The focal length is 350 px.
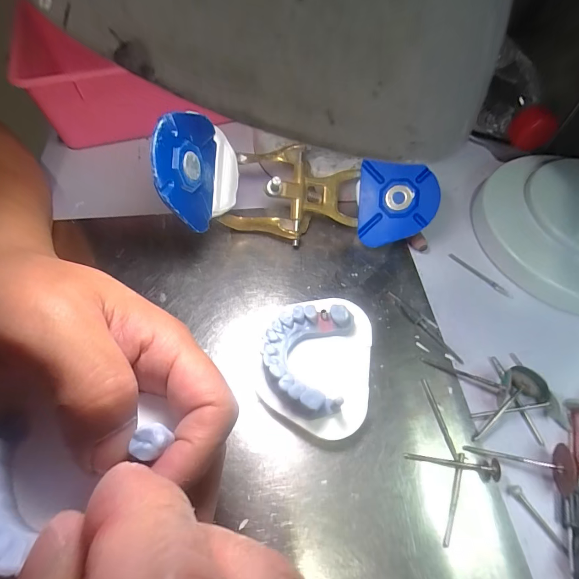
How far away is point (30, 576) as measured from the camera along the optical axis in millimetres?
62

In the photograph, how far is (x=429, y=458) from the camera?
184 millimetres

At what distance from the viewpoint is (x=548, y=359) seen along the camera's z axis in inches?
8.69

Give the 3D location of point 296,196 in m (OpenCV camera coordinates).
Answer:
(0.005, -0.064, 0.241)

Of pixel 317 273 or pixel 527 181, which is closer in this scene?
pixel 317 273

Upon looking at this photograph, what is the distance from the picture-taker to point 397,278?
24.3 cm

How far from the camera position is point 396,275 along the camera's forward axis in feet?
0.80

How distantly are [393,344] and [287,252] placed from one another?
0.316ft

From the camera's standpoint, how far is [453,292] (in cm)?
24.4

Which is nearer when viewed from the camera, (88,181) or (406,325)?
(406,325)

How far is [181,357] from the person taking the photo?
132 mm

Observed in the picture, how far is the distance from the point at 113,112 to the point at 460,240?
292 mm

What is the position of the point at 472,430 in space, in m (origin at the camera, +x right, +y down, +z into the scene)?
(0.101, 0.078, 0.193)

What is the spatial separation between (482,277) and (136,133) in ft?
1.00

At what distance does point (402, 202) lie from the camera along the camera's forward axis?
239mm

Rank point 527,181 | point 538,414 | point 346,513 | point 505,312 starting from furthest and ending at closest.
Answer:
point 527,181, point 505,312, point 538,414, point 346,513

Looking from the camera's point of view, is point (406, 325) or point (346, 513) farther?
point (406, 325)

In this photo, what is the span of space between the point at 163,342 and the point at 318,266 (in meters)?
0.14

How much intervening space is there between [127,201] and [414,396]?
255mm

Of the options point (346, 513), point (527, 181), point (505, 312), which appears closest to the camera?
point (346, 513)

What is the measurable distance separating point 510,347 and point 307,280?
0.443 ft

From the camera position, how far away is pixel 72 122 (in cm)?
28.3

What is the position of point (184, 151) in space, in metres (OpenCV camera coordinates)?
(-0.055, -0.072, 0.184)
